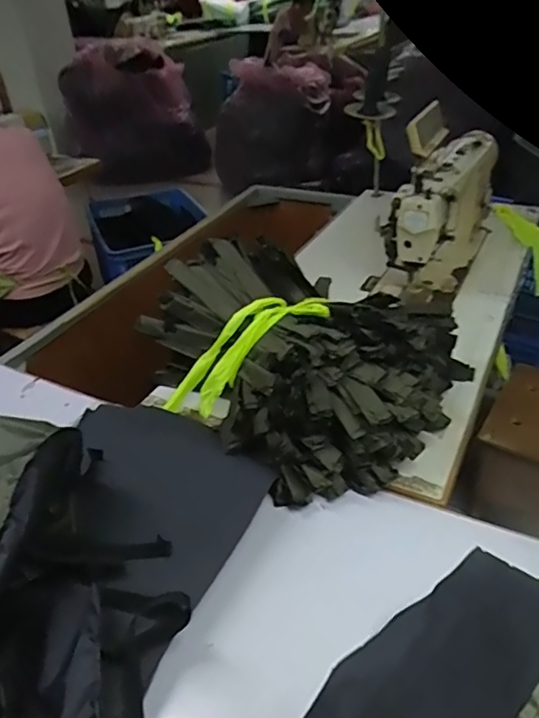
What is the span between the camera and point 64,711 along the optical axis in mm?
520

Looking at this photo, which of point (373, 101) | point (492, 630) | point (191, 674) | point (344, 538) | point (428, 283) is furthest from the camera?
point (373, 101)

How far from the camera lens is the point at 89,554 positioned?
2.143 ft

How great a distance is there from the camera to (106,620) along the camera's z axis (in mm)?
590

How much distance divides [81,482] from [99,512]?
51 millimetres

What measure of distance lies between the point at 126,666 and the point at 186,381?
44.0 centimetres

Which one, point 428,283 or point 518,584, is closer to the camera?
point 518,584

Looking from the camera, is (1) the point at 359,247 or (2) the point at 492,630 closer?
(2) the point at 492,630

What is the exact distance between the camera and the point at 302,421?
76.8 cm

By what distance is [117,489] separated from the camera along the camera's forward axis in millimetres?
812

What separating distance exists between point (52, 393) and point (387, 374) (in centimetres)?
61.3

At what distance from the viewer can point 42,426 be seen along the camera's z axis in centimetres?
70.9

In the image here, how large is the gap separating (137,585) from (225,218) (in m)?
1.345

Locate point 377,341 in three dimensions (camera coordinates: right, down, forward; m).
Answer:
(0.152, -0.024, 0.783)

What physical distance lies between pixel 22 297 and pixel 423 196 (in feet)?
4.005

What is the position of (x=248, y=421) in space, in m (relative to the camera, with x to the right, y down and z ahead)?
(-0.029, 0.086, 0.768)

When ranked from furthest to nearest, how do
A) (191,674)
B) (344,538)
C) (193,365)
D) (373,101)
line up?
(373,101) > (193,365) > (344,538) > (191,674)

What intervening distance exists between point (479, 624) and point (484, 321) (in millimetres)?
841

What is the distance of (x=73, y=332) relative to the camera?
1.285m

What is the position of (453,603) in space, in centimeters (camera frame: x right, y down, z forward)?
(13.1, 17.4, 39.5)

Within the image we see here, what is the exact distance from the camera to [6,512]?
0.588 metres

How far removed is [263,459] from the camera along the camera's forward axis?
776mm

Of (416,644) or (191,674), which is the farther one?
(191,674)
